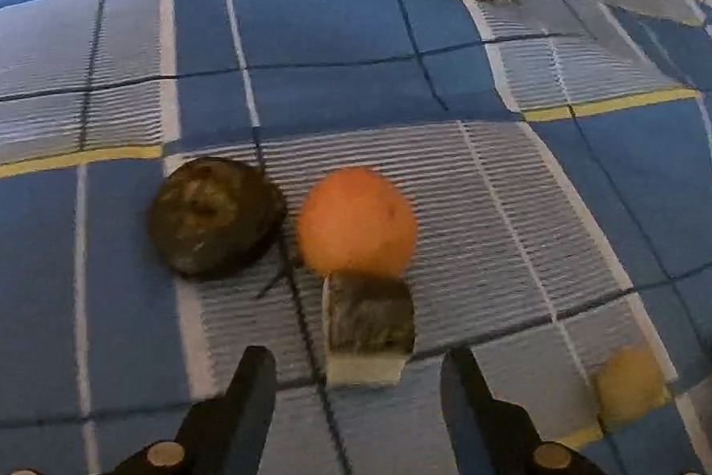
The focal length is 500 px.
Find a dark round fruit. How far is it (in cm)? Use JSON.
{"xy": [214, 219], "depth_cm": 15.5}
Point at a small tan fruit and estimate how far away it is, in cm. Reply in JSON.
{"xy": [629, 381], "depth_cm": 14.6}
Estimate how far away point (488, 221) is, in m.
0.20
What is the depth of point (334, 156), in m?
0.21
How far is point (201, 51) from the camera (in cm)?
23.4
